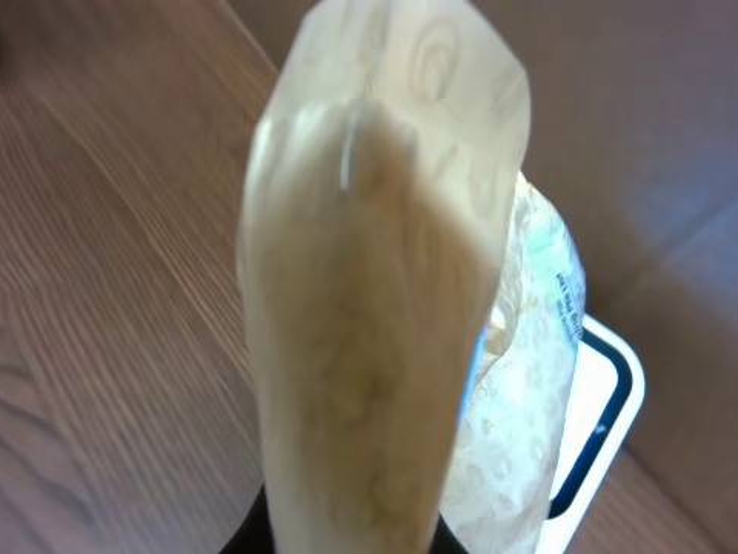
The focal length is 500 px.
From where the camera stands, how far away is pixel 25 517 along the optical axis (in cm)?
22.3

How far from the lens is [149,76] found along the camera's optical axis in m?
0.40

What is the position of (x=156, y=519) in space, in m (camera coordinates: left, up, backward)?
(0.100, -0.114, -0.232)

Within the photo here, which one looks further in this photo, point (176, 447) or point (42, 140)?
point (42, 140)

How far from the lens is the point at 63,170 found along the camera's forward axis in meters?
0.33

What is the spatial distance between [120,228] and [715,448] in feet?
1.18

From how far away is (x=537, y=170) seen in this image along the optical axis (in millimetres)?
272

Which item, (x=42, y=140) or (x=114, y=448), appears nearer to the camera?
(x=114, y=448)

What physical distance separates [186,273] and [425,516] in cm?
27.1

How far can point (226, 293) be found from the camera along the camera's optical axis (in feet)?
0.99

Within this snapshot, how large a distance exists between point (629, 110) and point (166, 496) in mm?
277

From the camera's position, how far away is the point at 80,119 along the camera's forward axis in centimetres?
35.8

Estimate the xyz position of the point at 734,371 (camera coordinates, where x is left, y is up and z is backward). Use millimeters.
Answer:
(-168, -44, -231)

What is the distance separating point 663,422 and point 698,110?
0.17m

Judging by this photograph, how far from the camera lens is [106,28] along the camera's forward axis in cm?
41.9

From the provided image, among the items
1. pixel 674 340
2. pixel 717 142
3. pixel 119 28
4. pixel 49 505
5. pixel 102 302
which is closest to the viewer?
pixel 717 142

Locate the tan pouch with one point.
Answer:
(380, 308)

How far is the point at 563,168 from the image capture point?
0.846 ft
